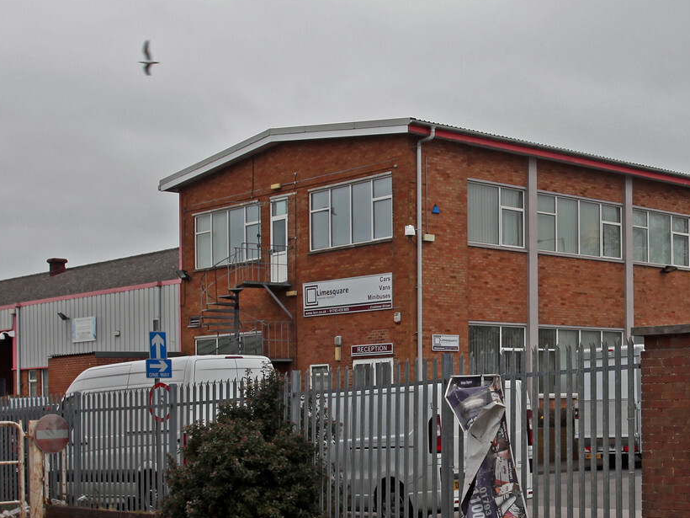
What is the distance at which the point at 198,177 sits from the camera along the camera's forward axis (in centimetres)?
3879

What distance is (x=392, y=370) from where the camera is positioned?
12.6m

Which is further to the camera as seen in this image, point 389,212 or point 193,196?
point 193,196

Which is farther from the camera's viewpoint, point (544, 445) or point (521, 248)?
point (521, 248)

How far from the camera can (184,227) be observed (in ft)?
130

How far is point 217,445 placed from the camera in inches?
532

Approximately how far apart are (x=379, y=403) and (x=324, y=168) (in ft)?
72.1

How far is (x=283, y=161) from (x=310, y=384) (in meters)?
22.3

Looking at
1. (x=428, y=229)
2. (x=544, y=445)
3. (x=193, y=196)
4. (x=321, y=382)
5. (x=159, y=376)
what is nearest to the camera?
(x=544, y=445)

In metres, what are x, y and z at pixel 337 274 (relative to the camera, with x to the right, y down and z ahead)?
(-0.16, 0.41, 33.65)

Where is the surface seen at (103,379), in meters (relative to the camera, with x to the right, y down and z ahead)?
(-3.81, 1.93, 20.45)

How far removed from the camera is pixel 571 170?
3522 cm

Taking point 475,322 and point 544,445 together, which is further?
point 475,322

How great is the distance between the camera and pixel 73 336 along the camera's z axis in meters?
47.3

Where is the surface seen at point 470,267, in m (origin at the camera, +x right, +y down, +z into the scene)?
(3.31, 0.22, 32.52)

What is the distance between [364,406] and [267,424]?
1.50 m

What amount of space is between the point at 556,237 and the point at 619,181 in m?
3.27

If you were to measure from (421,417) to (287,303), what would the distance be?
23472mm

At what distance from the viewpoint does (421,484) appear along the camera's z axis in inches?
477

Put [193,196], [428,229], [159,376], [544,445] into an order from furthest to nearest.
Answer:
[193,196] > [428,229] > [159,376] > [544,445]

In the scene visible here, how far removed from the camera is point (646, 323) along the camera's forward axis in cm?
3745

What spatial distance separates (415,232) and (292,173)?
5.46m

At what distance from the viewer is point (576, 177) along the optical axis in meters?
35.4
